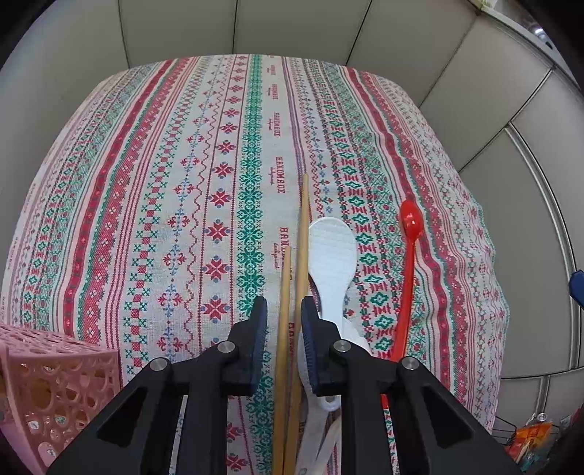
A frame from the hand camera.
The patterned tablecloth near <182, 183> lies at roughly 6.6 inches from the camera.
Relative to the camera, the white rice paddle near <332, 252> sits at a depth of 6.5 inches.
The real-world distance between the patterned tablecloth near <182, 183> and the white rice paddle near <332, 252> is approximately 5.2 inches.
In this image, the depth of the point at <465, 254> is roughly 7.6 inches.
